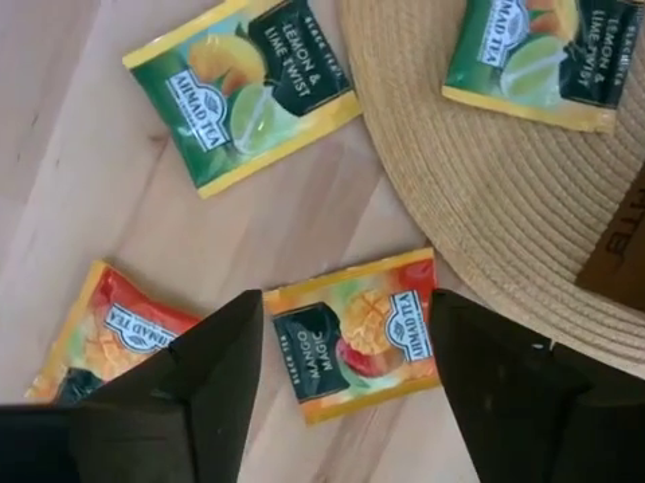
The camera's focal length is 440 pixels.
3D dist the mat at (497,175) to the red-and-orange sachet at (114,341): 18.1 centimeters.
measured distance point (376,425) to point (301,164): 12.7 centimeters.
depth at the red-and-orange sachet at (114,341): 18.9 centimeters.
point (301,164) depth (from camera): 18.6 centimeters.
the mat at (497,175) depth estimate: 18.9 centimeters.
spatial distance point (582,110) to point (538,235): 5.5 centimeters.
